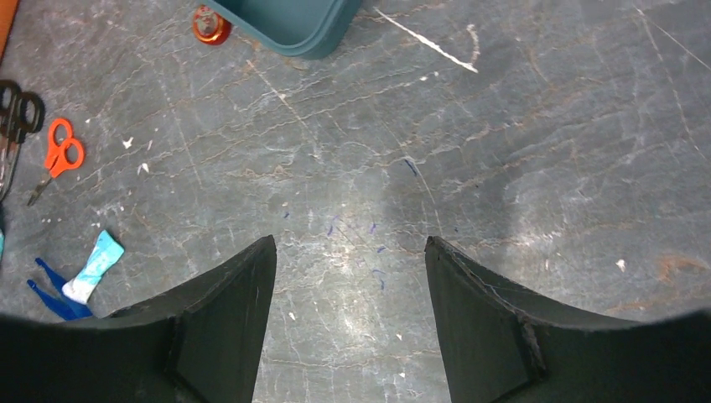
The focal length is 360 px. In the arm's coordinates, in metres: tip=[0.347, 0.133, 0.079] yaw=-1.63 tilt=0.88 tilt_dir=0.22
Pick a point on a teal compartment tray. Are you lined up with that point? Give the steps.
Teal compartment tray: pixel (299, 27)
Going straight down, the gripper lands at: (388, 225)
Gap right in the picture ≈ -0.054 m
Gap up in the picture ≈ 0.120 m
Picture right, in the arm's axes = (cos(yaw), sin(yaw)) = (cos(-1.63), sin(-1.63)) = (-0.059, -0.998)
Picture up, in the arm's axes = (-sin(yaw), cos(yaw)) = (0.998, -0.059)
Move = gap right × picture right + gap up × picture up = -0.054 × (-0.059, -0.998) + 0.120 × (0.998, -0.059) = (0.123, 0.047) m
Goal = tip + move = (0.347, 0.133) + (0.123, 0.047) = (0.470, 0.180) m
Distance to move = √(0.123² + 0.047²) = 0.132 m
Lined up (within 0.02 m)? 0.132 ≥ 0.02, so no
